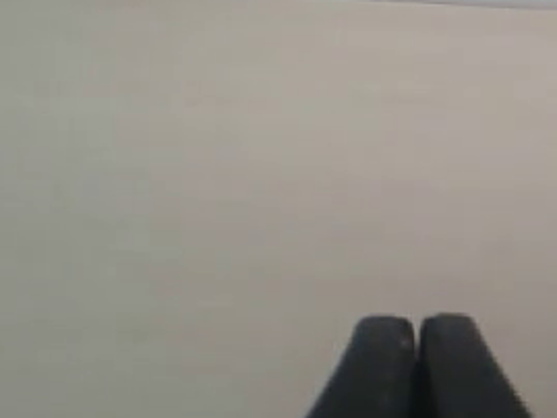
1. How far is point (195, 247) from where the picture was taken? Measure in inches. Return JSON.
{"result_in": 18.2}
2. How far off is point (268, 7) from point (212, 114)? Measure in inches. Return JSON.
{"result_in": 5.4}
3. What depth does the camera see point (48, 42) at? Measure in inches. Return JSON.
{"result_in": 24.7}
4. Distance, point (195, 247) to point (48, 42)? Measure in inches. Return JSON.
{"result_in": 8.8}
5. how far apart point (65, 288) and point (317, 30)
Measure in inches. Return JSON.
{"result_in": 10.3}
